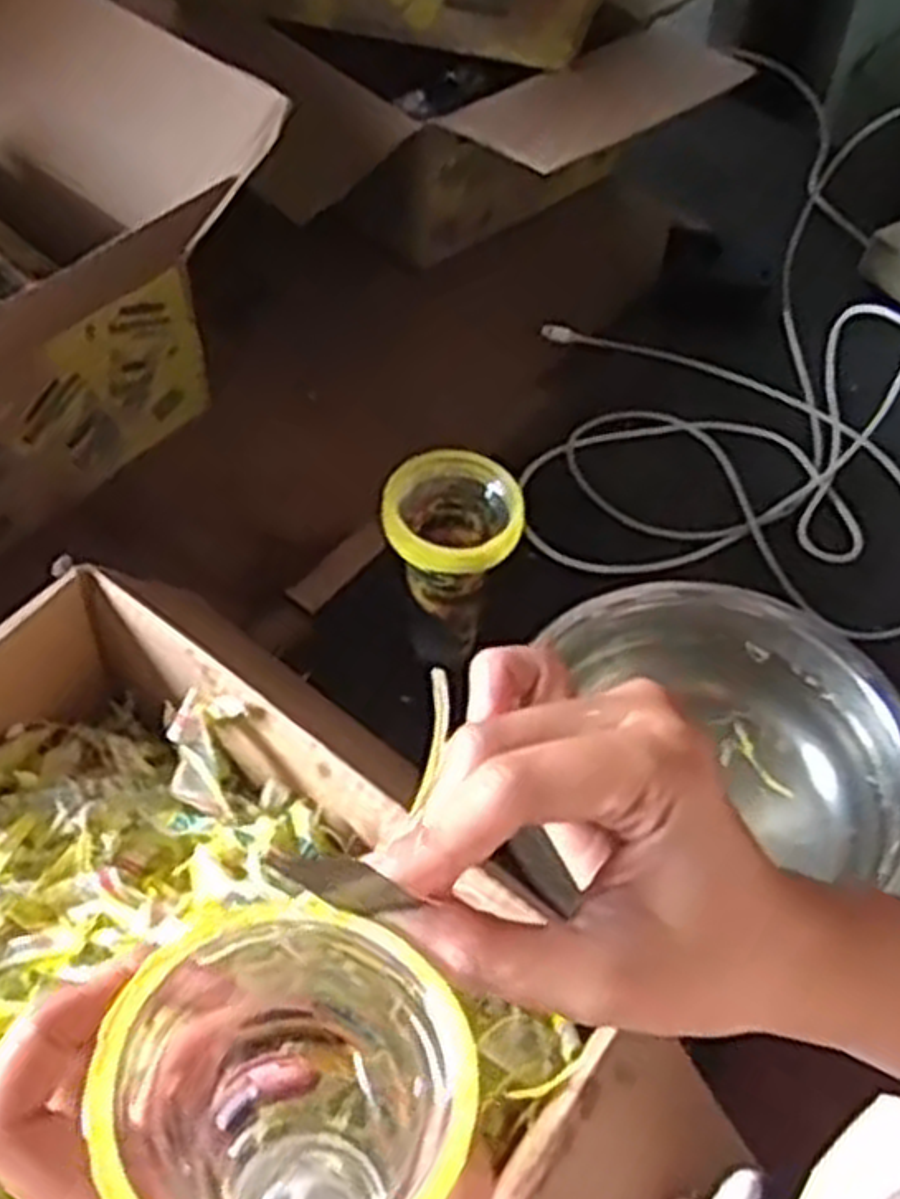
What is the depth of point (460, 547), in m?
0.653
